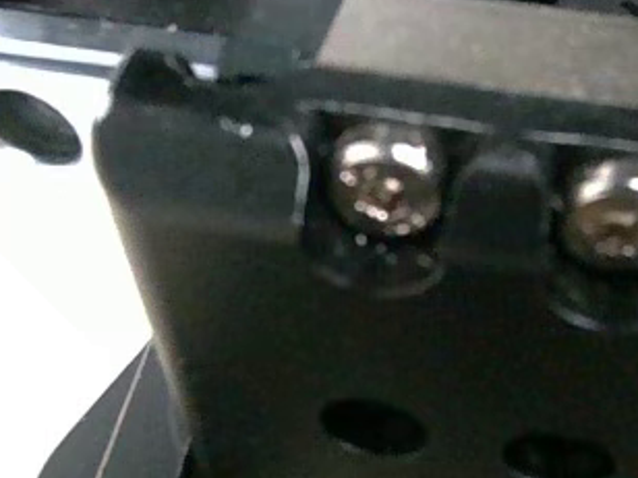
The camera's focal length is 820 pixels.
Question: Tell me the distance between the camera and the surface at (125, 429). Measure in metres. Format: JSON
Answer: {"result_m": 0.07}

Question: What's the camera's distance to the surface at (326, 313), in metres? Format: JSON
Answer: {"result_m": 0.05}

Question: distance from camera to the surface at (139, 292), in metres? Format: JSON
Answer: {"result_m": 0.05}

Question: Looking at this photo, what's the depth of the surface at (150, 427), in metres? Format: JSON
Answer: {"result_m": 0.07}

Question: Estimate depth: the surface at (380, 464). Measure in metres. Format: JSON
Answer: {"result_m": 0.06}

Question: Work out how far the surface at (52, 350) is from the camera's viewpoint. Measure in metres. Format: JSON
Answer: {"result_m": 0.11}

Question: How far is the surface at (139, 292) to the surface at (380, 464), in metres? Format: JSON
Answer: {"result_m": 0.02}

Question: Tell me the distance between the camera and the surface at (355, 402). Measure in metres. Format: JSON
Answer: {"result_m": 0.05}

